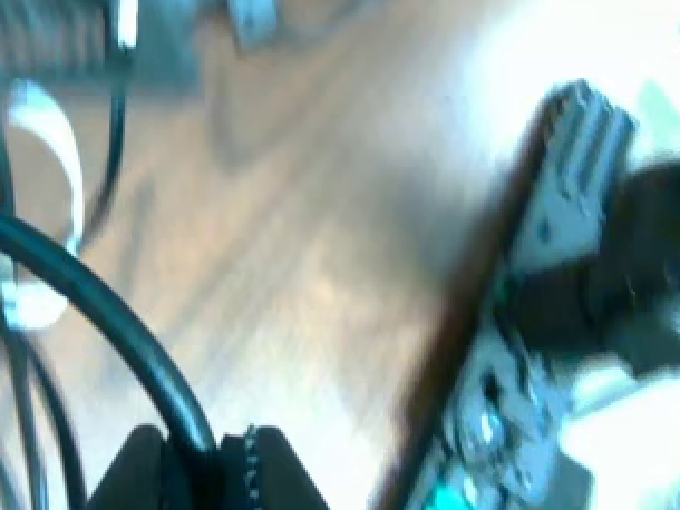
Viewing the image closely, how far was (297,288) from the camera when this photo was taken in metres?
0.418

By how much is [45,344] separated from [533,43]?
425mm

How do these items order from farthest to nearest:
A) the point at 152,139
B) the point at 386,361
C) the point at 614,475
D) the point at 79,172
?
the point at 614,475, the point at 386,361, the point at 152,139, the point at 79,172

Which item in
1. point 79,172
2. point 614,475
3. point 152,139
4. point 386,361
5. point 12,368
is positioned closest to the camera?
point 12,368

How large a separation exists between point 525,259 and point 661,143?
0.211 metres

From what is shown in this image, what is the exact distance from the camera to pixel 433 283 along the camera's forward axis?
465 mm

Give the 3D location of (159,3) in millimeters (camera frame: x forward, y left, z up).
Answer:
(159, 41, 58)

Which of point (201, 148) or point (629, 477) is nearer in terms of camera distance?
point (201, 148)

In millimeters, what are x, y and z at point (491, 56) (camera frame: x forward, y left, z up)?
(549, -108, 146)

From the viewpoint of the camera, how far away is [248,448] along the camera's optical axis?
87 mm

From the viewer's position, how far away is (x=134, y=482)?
7.5 cm

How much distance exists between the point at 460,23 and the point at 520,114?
80 millimetres

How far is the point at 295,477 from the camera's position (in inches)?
3.12

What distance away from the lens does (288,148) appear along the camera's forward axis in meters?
0.443

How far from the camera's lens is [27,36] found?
0.518 feet

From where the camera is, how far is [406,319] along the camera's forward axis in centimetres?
44.8

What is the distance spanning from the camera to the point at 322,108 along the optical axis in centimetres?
46.3

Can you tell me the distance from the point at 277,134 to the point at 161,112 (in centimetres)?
7.3

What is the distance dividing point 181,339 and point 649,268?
22.1cm

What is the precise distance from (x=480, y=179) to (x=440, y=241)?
0.202ft

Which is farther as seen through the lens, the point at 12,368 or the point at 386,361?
the point at 386,361

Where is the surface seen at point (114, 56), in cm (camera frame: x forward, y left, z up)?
(16.5, 5.4, 4.8)

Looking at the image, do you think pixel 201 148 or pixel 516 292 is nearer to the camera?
pixel 201 148
